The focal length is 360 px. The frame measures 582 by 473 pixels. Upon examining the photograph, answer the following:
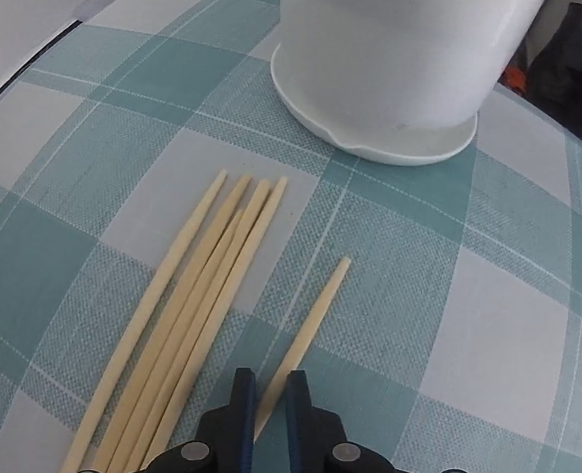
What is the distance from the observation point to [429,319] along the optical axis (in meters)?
0.14

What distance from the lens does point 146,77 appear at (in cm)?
18.5

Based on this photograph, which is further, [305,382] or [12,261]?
[12,261]

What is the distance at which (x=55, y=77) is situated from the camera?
0.18m

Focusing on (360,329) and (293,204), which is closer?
(360,329)

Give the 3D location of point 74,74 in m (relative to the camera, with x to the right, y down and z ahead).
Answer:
(-0.135, -0.110, 0.185)

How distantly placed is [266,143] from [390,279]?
0.08 metres

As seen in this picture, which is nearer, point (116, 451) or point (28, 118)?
point (116, 451)

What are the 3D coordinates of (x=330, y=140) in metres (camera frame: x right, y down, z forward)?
(0.018, -0.043, 0.156)

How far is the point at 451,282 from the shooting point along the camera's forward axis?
0.14 meters

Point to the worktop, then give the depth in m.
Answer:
[466,291], 0.143 m

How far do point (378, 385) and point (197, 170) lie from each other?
4.66 inches

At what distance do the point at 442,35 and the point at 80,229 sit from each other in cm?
16.1

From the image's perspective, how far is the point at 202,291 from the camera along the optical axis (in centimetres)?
13.1

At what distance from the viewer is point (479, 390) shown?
0.406ft

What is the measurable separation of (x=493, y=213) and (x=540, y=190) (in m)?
0.05

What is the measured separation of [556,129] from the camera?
20.7 cm

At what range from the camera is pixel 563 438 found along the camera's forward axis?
4.48 inches
